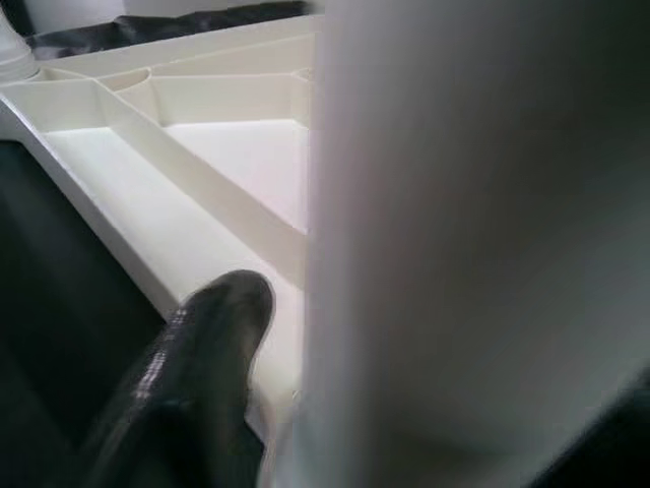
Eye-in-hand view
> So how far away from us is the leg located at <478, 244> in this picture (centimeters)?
7.9 cm.
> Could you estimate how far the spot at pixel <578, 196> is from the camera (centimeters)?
7.3 cm.
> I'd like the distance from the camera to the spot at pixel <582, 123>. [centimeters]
5.4 cm.
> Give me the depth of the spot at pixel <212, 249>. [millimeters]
159 mm.
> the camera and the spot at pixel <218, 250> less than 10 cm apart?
No.
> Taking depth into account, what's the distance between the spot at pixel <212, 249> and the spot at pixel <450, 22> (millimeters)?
124 mm.
